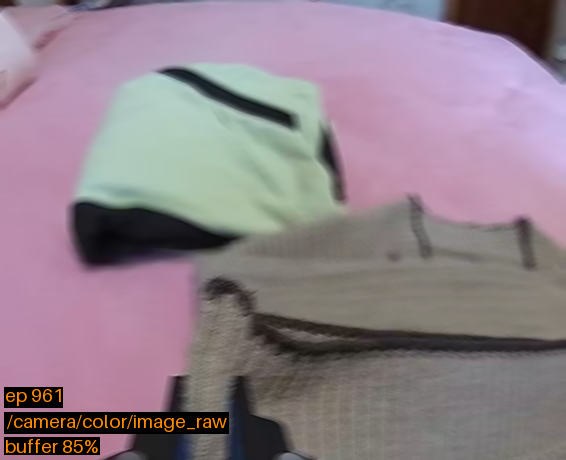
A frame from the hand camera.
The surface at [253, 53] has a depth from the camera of 746 mm.
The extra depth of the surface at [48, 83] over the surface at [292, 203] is 328 mm.
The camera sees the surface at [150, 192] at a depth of 341 mm.
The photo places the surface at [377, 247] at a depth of 332 mm.
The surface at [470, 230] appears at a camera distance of 373 mm.
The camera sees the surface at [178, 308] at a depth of 300 mm.
